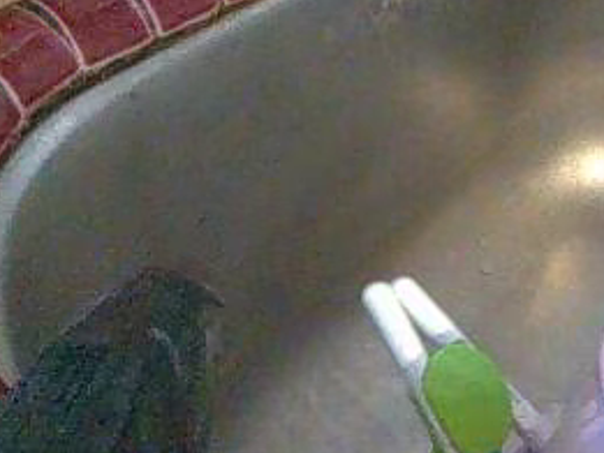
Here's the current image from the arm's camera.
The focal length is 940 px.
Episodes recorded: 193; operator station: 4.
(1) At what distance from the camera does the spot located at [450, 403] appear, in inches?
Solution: I'd say 8.3 inches.
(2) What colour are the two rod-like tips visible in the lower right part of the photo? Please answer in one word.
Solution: White
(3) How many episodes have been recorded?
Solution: A total of 193 episodes have been recorded.
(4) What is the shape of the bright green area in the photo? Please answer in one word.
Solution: Oval
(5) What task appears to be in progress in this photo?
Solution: The exact task is unclear, but the gripper appears to be working over a grey basin near a dark, cloth-like item.
